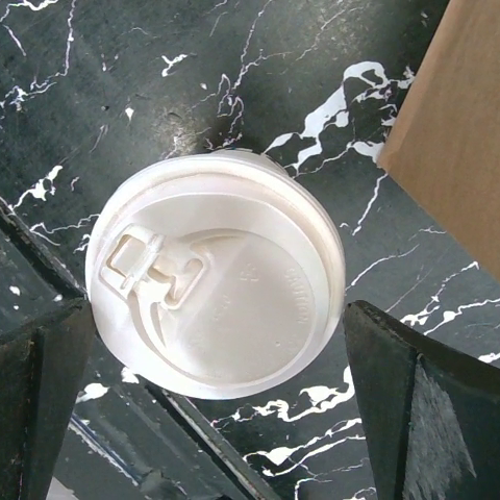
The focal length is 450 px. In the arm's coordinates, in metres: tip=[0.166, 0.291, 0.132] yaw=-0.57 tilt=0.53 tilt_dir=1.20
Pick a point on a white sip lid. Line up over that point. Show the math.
White sip lid: at (215, 265)
Spot straight below the gripper: (215, 308)
Error right in the picture ~ -0.001 m
Error up in the picture ~ 0.016 m
Picture right, in the arm's axes = (cos(yaw), sin(yaw)) = (cos(-0.57), sin(-0.57)) = (0.842, -0.540)
Picture up, in the arm's axes = (-sin(yaw), cos(yaw)) = (0.540, 0.842)
Move = error right * picture right + error up * picture up = -0.001 * (0.842, -0.540) + 0.016 * (0.540, 0.842) = (0.008, 0.014) m
New position = tip + move = (0.166, 0.291) + (0.008, 0.014) = (0.174, 0.305) m
Length of the move = sqrt(0.008**2 + 0.014**2) = 0.016 m
Lined up to begin with (within 0.02 m)? 0.016 < 0.02, so yes
